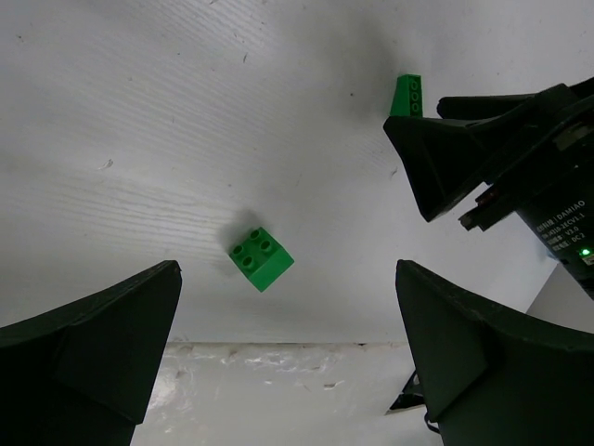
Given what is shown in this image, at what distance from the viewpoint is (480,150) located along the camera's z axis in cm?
19.5

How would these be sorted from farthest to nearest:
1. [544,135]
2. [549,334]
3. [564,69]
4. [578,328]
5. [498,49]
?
1. [578,328]
2. [564,69]
3. [498,49]
4. [544,135]
5. [549,334]

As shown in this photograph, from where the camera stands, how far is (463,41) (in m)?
0.29

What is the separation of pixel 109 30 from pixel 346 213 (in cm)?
20.4

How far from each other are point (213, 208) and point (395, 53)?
17.0 cm

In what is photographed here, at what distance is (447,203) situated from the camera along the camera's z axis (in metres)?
0.22

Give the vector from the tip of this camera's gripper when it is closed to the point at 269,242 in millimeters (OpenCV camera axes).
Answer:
(-14, -7, 94)

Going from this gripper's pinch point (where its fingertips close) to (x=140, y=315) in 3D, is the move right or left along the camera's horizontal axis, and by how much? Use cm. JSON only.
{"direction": "left", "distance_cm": 4.5}

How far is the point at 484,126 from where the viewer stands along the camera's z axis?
186 millimetres

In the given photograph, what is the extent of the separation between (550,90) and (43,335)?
0.20 metres

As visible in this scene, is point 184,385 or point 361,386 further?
point 361,386

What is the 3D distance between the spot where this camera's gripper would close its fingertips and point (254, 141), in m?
0.11

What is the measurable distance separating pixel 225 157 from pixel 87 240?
3.62 inches

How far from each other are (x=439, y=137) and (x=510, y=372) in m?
0.18

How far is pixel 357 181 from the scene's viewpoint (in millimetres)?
296

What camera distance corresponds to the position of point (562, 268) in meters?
0.73

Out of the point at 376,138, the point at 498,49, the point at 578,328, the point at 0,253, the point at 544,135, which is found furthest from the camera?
the point at 578,328

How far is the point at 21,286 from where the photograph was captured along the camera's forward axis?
7.63 inches

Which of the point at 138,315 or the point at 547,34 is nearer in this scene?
the point at 138,315

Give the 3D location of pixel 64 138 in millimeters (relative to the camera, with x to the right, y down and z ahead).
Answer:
(-115, -44, 175)

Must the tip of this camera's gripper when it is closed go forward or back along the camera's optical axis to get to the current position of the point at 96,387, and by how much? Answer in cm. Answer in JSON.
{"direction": "back", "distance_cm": 5.9}

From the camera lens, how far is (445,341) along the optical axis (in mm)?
100

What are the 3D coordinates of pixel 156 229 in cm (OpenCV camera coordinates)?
(-8.7, 0.1, 22.1)

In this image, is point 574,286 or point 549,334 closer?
point 549,334

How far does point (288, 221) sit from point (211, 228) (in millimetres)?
60

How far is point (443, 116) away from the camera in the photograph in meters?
0.28

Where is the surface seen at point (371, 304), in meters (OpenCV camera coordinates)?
(0.077, 0.081, 0.387)
